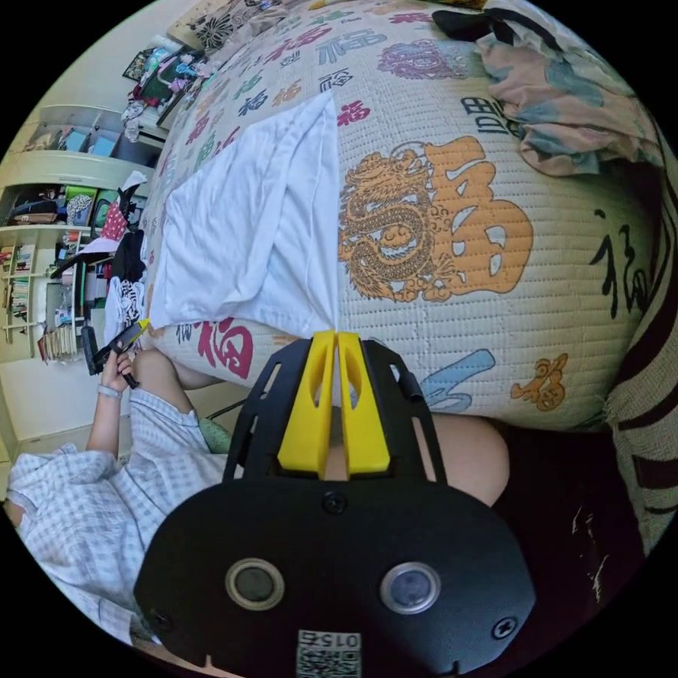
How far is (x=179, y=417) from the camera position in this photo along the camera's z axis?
0.338m

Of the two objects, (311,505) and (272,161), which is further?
(272,161)

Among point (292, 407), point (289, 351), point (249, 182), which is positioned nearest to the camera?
point (292, 407)

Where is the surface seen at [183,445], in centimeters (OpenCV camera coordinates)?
(-27.3, 18.6, 28.7)

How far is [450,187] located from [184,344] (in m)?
0.453

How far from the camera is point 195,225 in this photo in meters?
0.270

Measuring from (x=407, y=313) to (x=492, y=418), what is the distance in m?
0.118

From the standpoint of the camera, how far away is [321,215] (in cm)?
18.1

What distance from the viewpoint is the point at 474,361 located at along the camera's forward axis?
0.137 metres

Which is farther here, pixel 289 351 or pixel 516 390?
pixel 516 390

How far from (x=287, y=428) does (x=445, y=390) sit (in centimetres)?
12.9

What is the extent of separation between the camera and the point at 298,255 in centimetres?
19.3

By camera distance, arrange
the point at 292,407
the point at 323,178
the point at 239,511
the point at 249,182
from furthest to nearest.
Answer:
the point at 249,182 > the point at 323,178 > the point at 292,407 > the point at 239,511

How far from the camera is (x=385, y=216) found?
0.154 metres

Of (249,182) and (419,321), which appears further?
(249,182)

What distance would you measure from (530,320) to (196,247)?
410 millimetres

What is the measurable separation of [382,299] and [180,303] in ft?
1.086

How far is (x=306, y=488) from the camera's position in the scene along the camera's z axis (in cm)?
4.7

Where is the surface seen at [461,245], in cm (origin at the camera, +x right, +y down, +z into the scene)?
(9.0, -6.9, 13.3)

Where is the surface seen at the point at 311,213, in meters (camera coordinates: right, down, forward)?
(-0.026, -0.121, 0.185)

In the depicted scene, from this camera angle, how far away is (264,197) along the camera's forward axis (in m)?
0.201

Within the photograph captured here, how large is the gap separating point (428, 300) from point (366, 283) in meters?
0.051

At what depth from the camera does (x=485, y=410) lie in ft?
0.464
